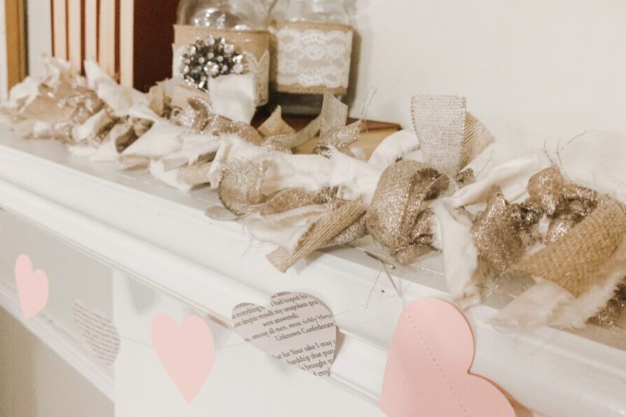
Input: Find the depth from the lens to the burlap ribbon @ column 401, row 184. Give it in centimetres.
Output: 52.4 centimetres
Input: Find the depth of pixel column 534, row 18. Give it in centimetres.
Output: 69.0 centimetres
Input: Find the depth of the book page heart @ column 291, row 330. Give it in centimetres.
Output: 57.1 centimetres
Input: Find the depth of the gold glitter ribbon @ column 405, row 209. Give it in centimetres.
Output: 51.8 centimetres
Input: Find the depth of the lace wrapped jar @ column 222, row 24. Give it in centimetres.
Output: 81.2 centimetres
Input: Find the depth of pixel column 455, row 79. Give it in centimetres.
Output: 75.0 centimetres
